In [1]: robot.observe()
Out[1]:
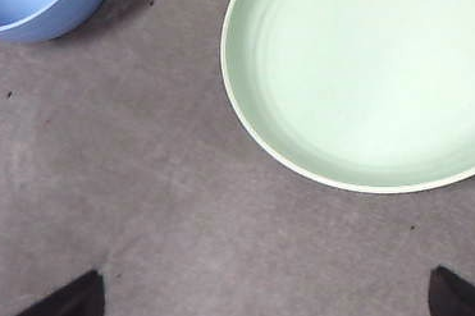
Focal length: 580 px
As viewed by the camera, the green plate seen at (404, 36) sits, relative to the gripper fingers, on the right.
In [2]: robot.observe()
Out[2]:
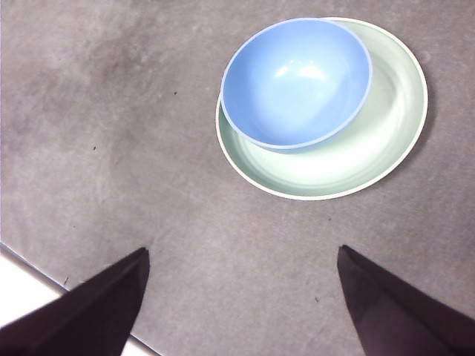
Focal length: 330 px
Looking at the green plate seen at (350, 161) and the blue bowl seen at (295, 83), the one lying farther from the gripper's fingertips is the blue bowl.
